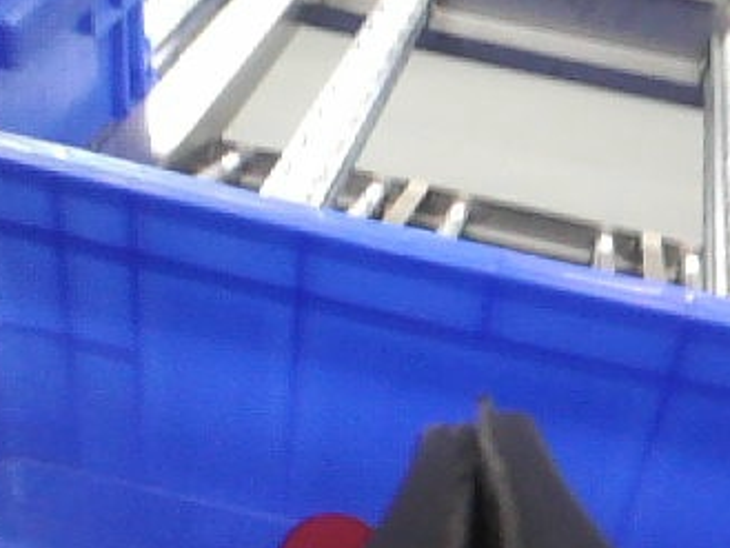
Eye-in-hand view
Pixel x=675, y=451 is how far from the camera? Answer in centimeters. No need to be exact. Reply in plain English. Close to 39 cm.
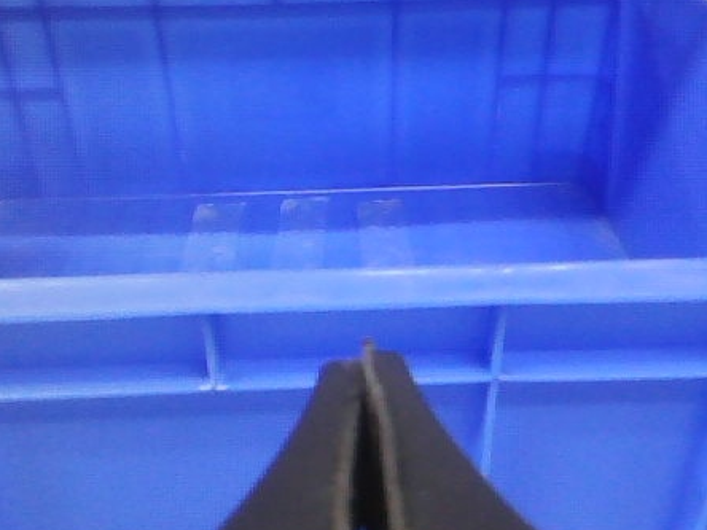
Pixel x=618, y=274 is how far from the camera? Answer in centimeters. No need to be exact. Reply in plain English. Close to 17 cm.
